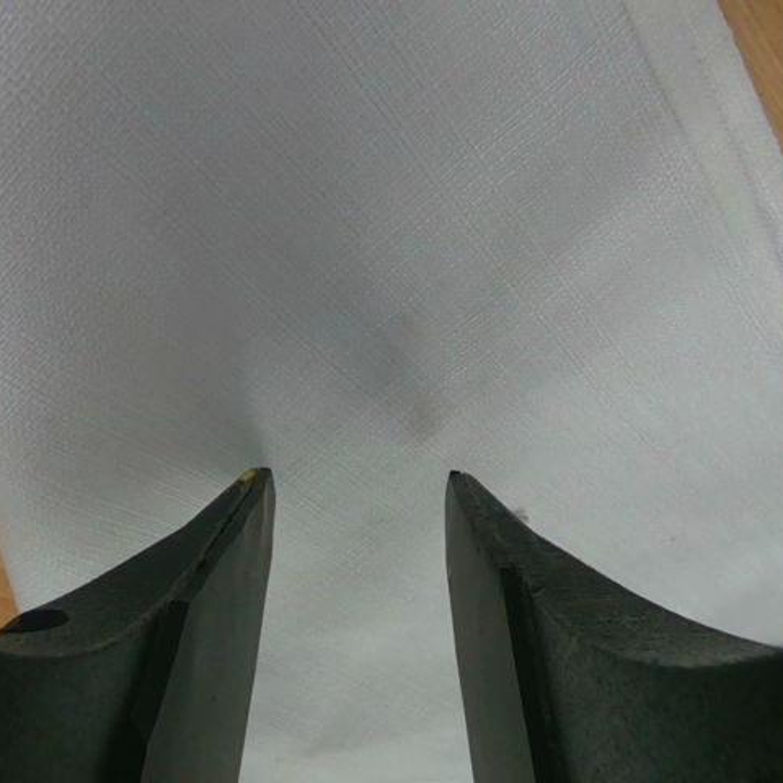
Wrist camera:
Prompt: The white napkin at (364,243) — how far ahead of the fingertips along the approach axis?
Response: 25 mm

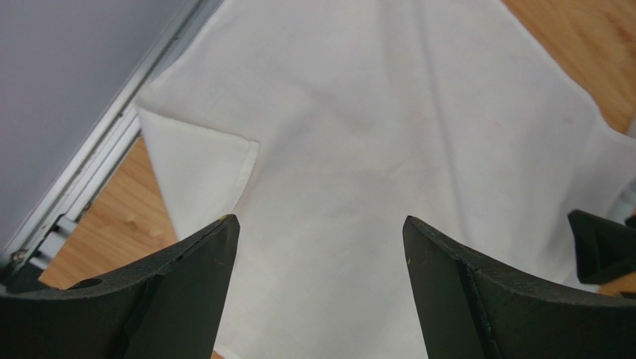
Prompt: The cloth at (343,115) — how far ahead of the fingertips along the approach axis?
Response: 183 mm

